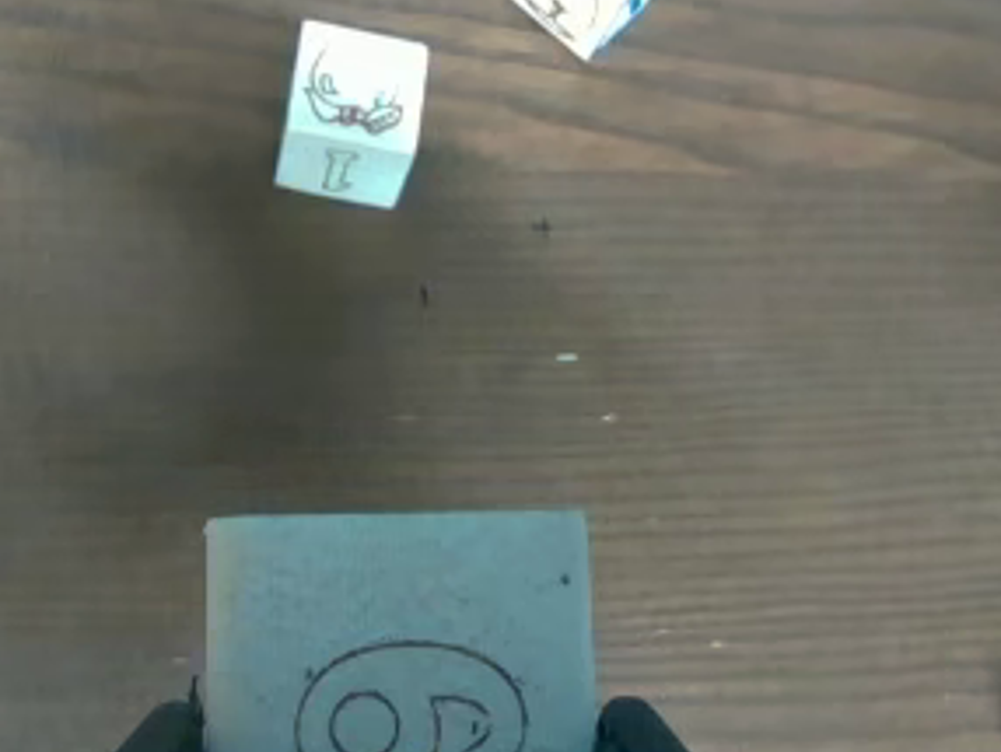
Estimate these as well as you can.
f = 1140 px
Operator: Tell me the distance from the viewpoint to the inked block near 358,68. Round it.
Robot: About 26 cm.
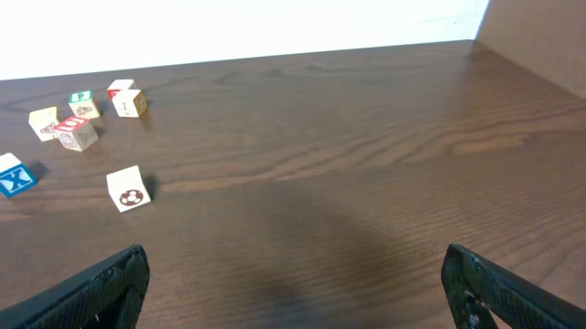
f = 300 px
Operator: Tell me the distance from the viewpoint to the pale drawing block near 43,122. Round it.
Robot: About 37 cm.
